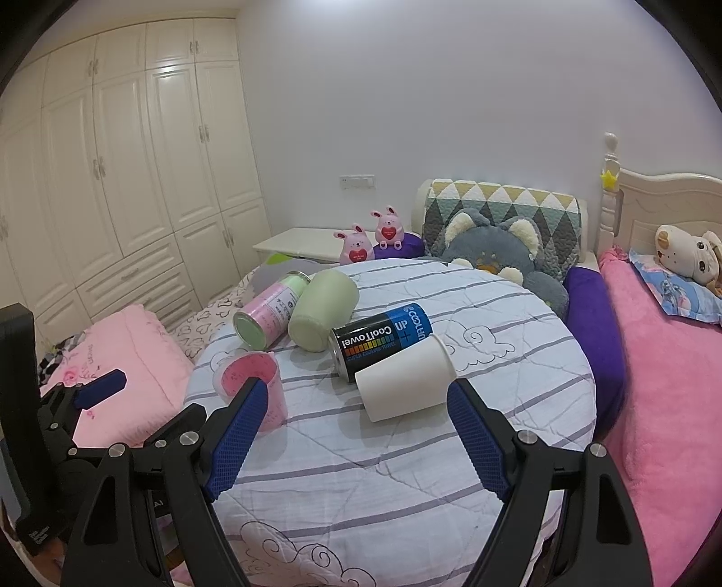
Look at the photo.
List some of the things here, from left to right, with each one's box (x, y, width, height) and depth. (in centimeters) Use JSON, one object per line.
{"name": "pink cup", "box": [215, 352, 73, 80], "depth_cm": 28.3}
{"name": "light green cup", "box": [288, 269, 71, 83], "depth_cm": 36.5}
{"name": "pink rabbit toy", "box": [334, 224, 41, 41], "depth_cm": 86.4}
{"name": "white cup", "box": [355, 334, 101, 88], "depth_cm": 23.7}
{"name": "pink rabbit toy", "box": [371, 206, 33, 44], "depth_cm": 103.4}
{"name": "gray plush toy", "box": [441, 208, 128, 112], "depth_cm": 82.4}

